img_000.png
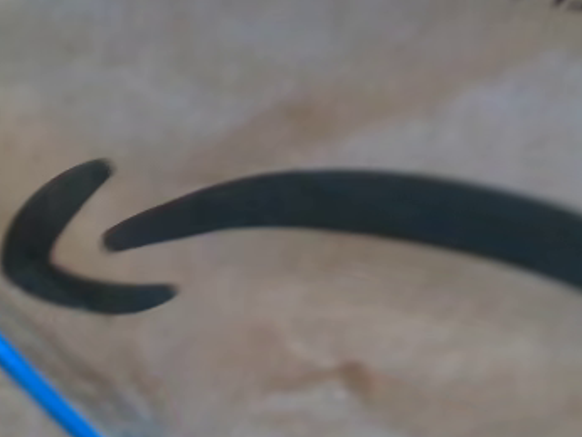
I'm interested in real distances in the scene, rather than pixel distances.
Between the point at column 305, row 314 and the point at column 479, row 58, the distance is 9.4 cm.
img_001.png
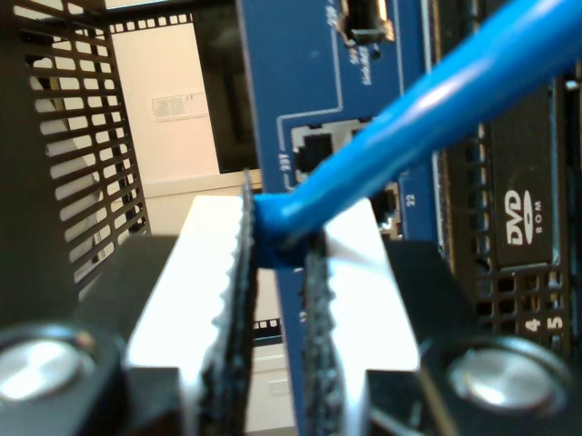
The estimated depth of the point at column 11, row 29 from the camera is 35.0 cm.
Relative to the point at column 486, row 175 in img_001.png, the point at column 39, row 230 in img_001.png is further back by 20.9 cm.
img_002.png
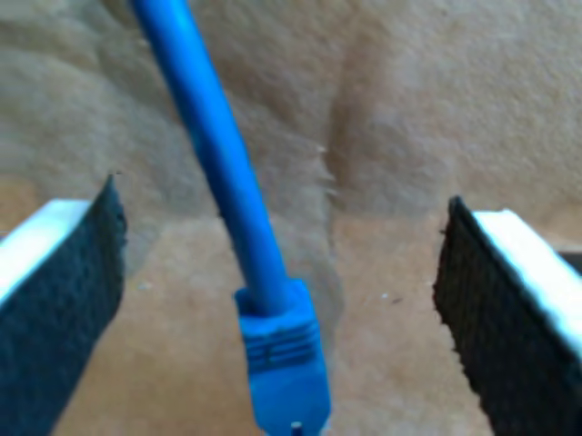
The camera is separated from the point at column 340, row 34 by 7.9 cm.
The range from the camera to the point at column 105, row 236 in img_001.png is 45.4 cm.
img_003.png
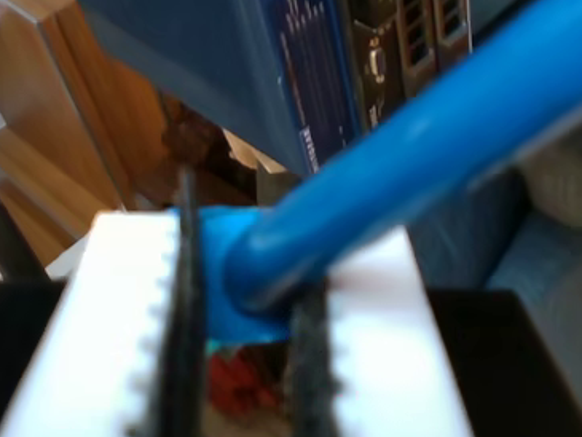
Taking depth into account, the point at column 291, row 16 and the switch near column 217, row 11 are 4.1 cm apart.
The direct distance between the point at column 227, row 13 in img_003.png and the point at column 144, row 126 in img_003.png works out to 310.7 cm.
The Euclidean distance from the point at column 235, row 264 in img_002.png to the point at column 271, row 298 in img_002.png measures 1.6 cm.
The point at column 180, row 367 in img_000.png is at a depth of 32.3 cm.
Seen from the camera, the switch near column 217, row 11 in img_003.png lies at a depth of 49.3 cm.
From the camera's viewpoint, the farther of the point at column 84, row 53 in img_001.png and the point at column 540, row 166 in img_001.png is the point at column 84, row 53 in img_001.png.
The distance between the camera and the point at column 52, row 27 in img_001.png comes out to 42.5 cm.
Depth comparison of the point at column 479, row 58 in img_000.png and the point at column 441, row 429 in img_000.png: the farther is the point at column 441, row 429 in img_000.png.
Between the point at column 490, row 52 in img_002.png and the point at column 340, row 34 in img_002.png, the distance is 2.2 cm.
